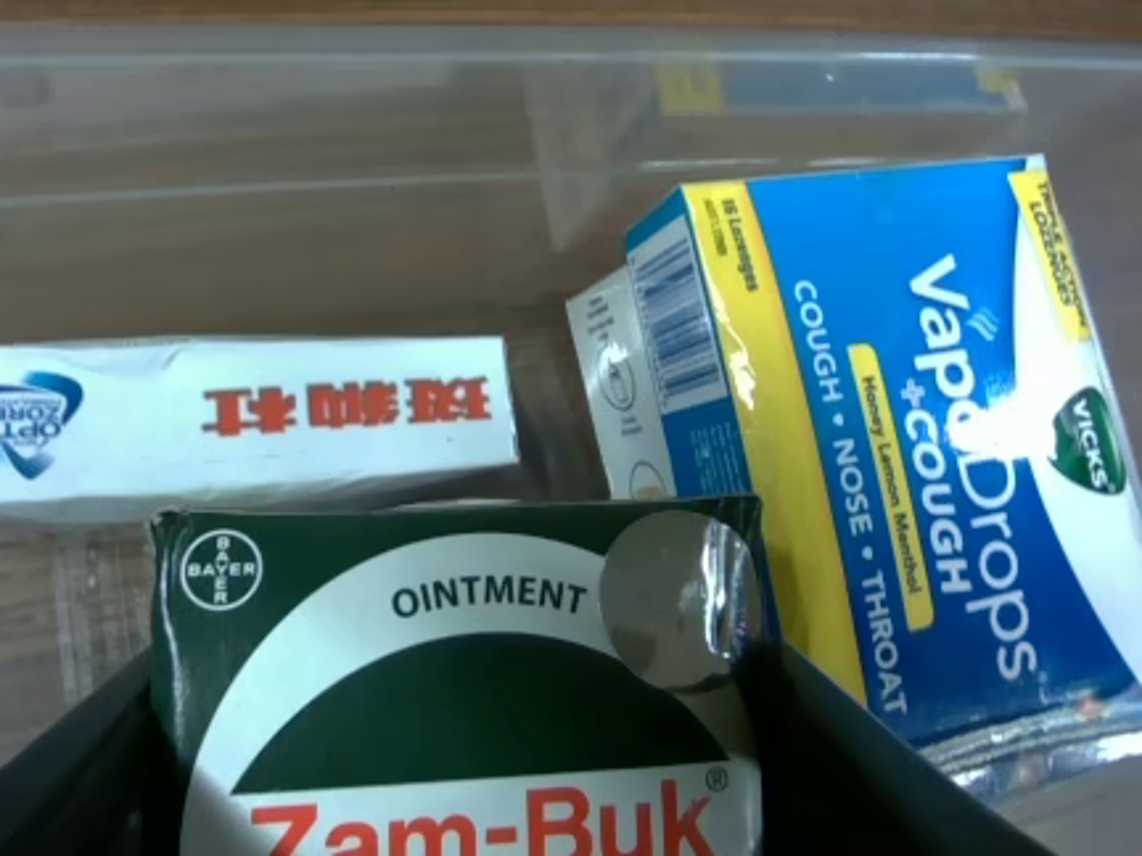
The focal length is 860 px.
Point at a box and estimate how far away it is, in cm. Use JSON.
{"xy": [75, 431], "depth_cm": 12.6}
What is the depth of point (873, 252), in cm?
14.3
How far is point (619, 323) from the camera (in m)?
0.171
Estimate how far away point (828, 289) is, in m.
0.139
